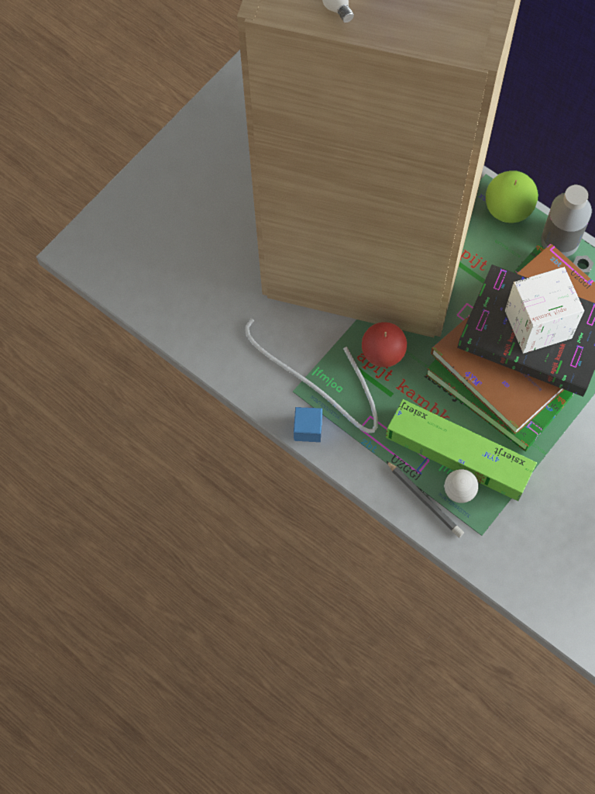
Question: Tell me the distance between the camera and the cube at (307,424).
(A) 165 centimetres (B) 90 centimetres (C) 49 centimetres
Answer: (A) 165 centimetres

Question: How far do you reckon the cube at (307,424) is from the book at (506,350)?
(A) 27 centimetres (B) 45 centimetres
Answer: (A) 27 centimetres

Question: Which of these two is further from the camera: the bulb at (339,8), the point at (453,246)?
(A) the bulb at (339,8) (B) the point at (453,246)
Answer: (B) the point at (453,246)

Question: Tell me the distance between the camera and the book at (506,350).
(A) 313 centimetres (B) 165 centimetres
Answer: (B) 165 centimetres

Question: How far is it from the bulb at (339,8) over to the point at (244,747)?
(A) 43 centimetres (B) 84 centimetres (C) 164 centimetres
Answer: (C) 164 centimetres

Question: What depth does the camera see the point at (369,308) at?
(A) 358 centimetres (B) 170 centimetres
Answer: (B) 170 centimetres

